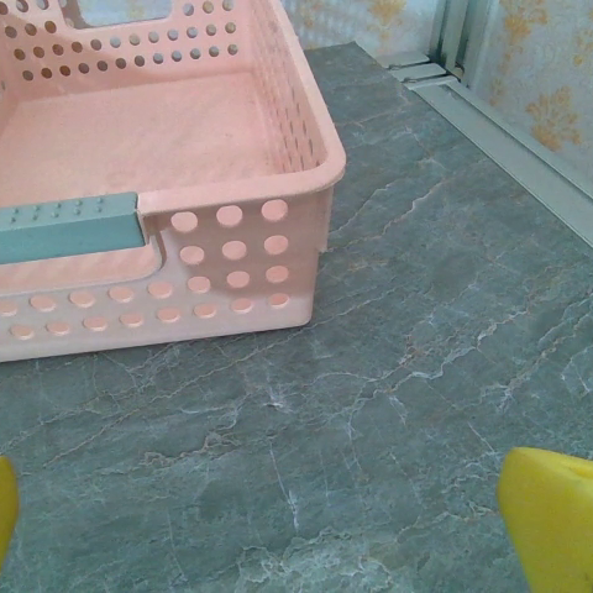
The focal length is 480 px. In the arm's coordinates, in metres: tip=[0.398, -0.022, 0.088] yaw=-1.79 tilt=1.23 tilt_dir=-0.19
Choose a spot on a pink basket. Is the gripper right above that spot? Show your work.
Pink basket: pixel (101, 185)
Going straight down, the gripper lands at: (275, 578)
Error right in the picture ≈ -0.098 m
Error up in the picture ≈ 0.209 m
Picture right, in the arm's axes = (cos(yaw), sin(yaw)) = (cos(-1.79), sin(-1.79)) = (-0.217, -0.976)
Picture up, in the arm's axes = (-sin(yaw), cos(yaw)) = (0.976, -0.217)
Move = error right · picture right + error up · picture up = -0.098 · (-0.217, -0.976) + 0.209 · (0.976, -0.217) = (0.225, 0.050) m
Target = tip + move = (0.398, -0.022) + (0.225, 0.050) = (0.623, 0.028) m
Length of the move = √(0.225² + 0.050²) = 0.230 m
Lined up (within 0.02 m)? 0.230 ≥ 0.02, so no
